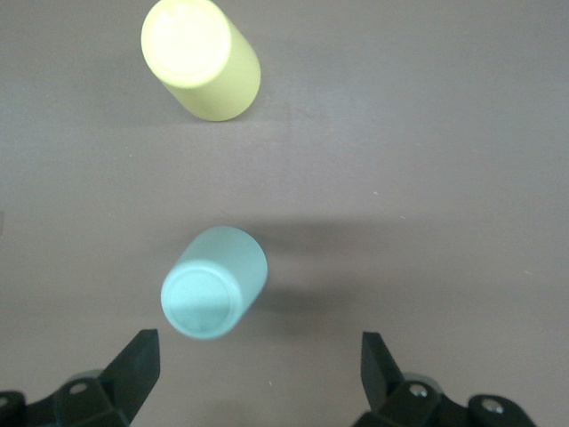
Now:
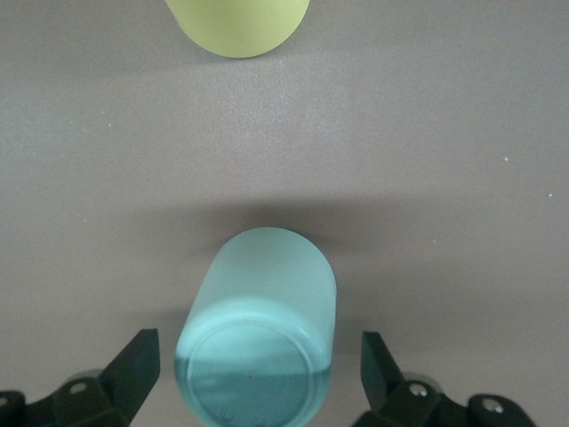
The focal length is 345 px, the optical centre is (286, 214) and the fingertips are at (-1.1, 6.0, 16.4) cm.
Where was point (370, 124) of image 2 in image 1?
[292, 166]
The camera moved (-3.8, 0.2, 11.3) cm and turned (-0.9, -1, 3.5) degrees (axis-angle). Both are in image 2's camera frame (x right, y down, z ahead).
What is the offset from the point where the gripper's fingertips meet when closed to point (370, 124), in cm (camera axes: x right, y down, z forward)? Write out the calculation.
Match in image 1: (292, 166)
Lens distortion: small
Corrected for the turn = (292, 166) rotated by (0.9, 1, -3.5) degrees = (295, 160)
Parallax in x = 295 - 370 = -75 px
Pixels from centre = 295 - 286 = 9 px
Depth = (focal length * move right - pixels from centre * move ahead) / parallax = (345 * (-3.8) - 9 * 11.3) / (-75) = (-1311 - 101.7) / (-75) = -1412.7 / (-75) = 18.8 cm
Right of the camera = (x - centre x) * depth / focal length = (370 - 286) * 18.8 / 345 = 4.6 cm
Down from the camera = (y - centre y) * depth / focal length = (124 - 214) * 18.8 / 345 = -4.9 cm
From the fingertips = (right, down, depth) - fingertips = (4.6, -4.9, 18.8) - (-1.1, 6.0, 16.4) = (5.7, -10.9, 2.4) cm
Would closing now pinch that exact spot? no
